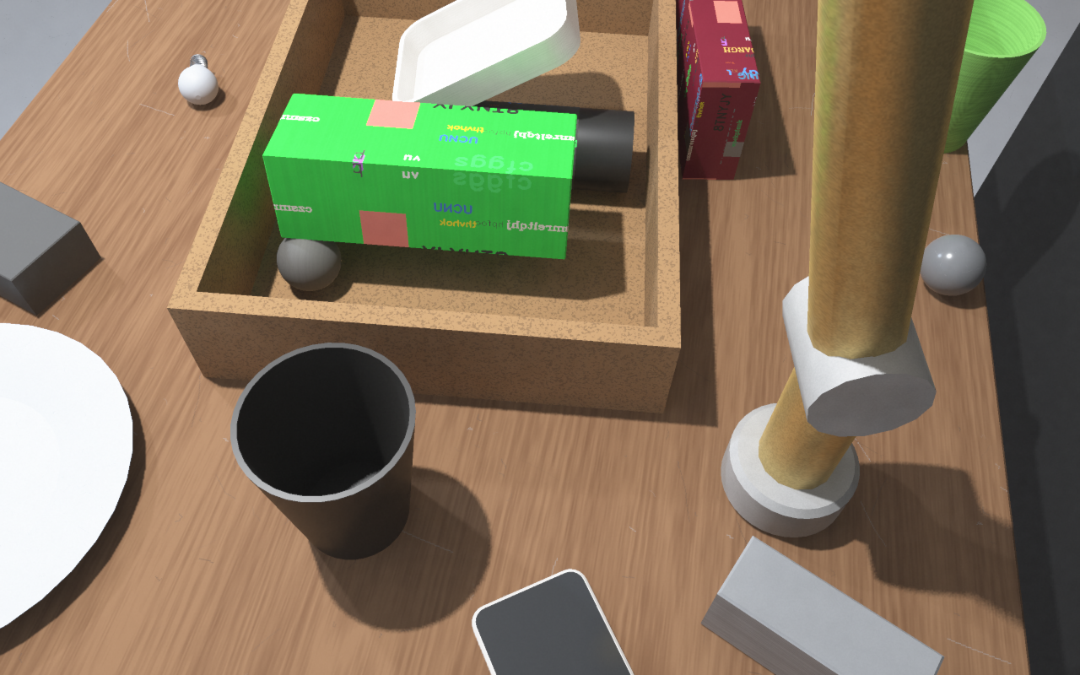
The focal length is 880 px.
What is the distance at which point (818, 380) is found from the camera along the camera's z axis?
1.318ft

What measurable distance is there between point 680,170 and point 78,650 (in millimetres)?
518

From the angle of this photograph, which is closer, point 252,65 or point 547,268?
point 547,268

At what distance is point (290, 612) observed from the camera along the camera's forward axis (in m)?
0.491

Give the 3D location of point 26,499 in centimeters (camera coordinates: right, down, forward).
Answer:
(-30.3, 9.5, 52.1)

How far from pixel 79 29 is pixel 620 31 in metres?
1.756

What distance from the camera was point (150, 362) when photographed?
0.583 m

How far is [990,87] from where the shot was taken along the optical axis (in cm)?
64.9

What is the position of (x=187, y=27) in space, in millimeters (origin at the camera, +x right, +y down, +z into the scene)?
(-313, -276, 786)

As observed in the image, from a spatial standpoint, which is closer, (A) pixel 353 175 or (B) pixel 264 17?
(A) pixel 353 175

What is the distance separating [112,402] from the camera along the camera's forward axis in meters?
0.546

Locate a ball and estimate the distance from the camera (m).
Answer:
(953, 265), 0.599 m

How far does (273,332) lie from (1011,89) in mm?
1994

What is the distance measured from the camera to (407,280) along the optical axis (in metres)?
0.623

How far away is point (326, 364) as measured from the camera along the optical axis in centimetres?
47.1

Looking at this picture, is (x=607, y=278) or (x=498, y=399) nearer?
(x=498, y=399)

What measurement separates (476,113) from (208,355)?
0.758 ft

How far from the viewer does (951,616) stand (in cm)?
49.8
